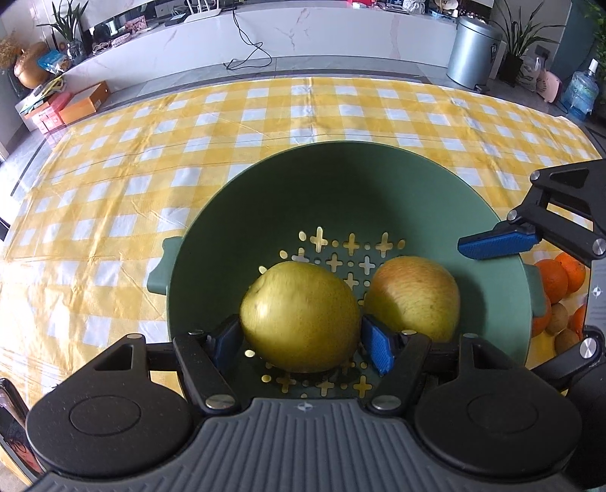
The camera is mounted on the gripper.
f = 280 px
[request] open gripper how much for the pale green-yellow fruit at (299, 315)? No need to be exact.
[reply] 0.06 m
